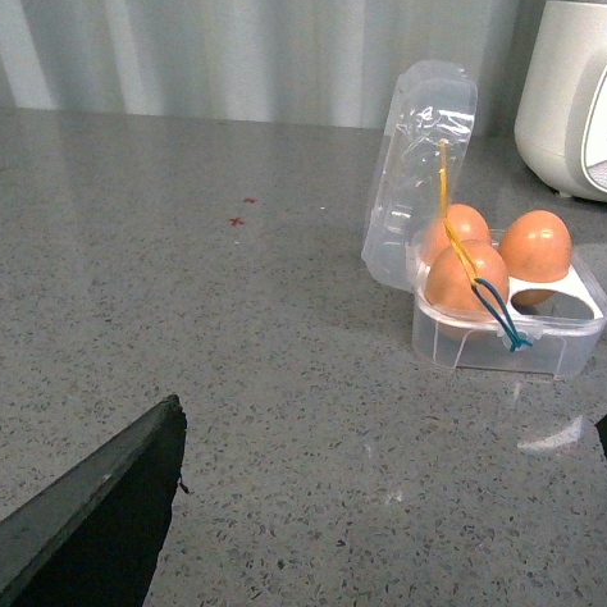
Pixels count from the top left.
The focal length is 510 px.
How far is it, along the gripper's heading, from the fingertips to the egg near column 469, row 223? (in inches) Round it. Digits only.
8
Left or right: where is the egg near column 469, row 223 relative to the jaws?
right
